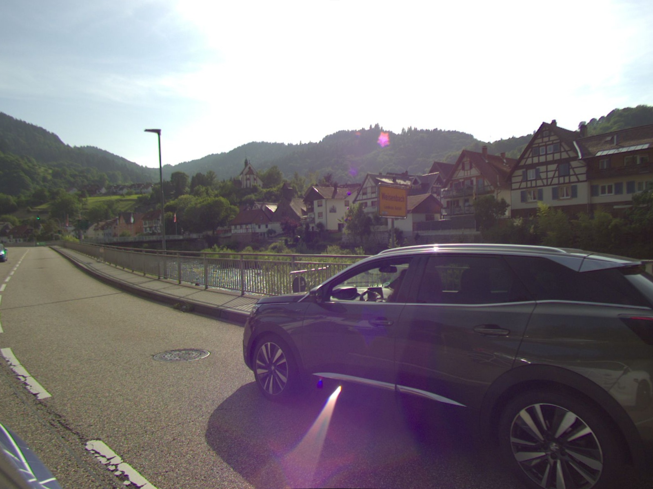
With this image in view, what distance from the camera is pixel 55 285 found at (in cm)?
1887

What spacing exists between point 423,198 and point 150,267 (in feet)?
173

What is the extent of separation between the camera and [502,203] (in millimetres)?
49659

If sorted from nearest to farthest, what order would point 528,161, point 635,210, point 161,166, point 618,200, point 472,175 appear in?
point 161,166 → point 635,210 → point 618,200 → point 528,161 → point 472,175

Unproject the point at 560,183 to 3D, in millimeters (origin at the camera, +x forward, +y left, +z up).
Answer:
(46387, -27075, 6935)

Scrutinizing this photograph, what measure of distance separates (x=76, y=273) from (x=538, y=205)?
156 feet

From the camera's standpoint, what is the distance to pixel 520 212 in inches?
1983

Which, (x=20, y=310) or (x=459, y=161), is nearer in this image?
(x=20, y=310)

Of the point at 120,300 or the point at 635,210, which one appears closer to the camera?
the point at 120,300

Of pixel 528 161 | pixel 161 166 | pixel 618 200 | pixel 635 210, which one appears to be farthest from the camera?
pixel 528 161

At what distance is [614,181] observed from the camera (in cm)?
4238

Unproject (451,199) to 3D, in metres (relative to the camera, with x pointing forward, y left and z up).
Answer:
(62.52, -19.48, 6.72)

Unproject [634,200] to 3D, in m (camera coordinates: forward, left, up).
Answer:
(35.83, -27.68, 3.86)

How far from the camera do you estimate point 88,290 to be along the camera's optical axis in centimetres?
1690

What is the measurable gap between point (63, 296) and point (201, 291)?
495 centimetres

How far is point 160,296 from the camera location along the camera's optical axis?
43.2 ft

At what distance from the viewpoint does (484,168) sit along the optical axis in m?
59.9

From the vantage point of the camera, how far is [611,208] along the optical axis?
42.7 meters

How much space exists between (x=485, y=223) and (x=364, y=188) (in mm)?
32907

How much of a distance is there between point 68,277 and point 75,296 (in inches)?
404

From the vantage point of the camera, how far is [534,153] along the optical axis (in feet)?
159

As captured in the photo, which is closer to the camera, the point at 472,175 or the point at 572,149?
the point at 572,149

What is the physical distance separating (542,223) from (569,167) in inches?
372
